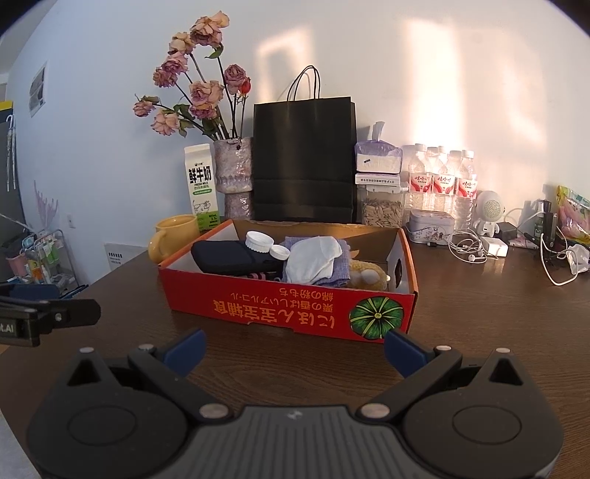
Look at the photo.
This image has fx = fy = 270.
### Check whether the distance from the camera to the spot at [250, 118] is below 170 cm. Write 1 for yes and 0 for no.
1

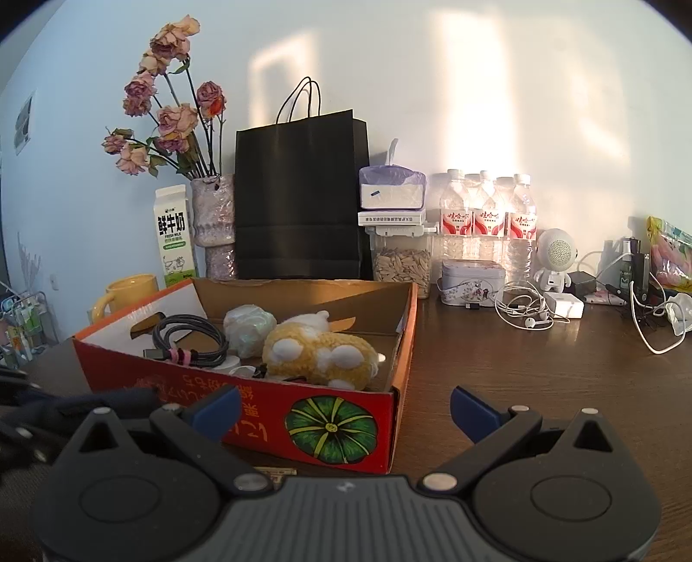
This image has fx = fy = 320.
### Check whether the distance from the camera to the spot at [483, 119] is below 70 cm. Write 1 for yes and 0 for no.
1

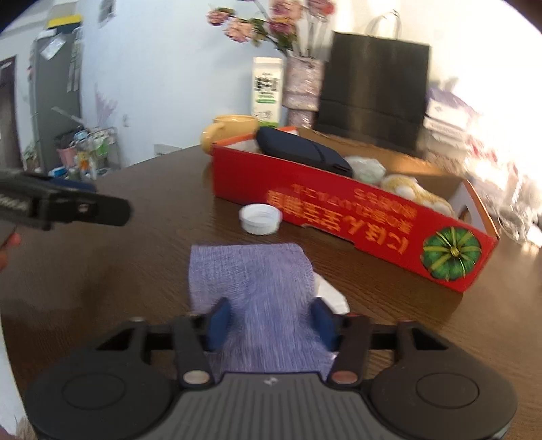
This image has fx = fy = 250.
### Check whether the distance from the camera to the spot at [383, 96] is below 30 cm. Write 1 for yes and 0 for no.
0

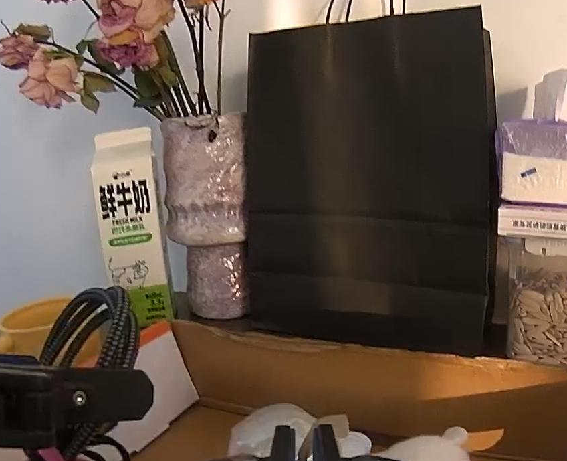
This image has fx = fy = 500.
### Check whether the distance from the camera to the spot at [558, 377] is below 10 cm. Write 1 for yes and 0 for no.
0

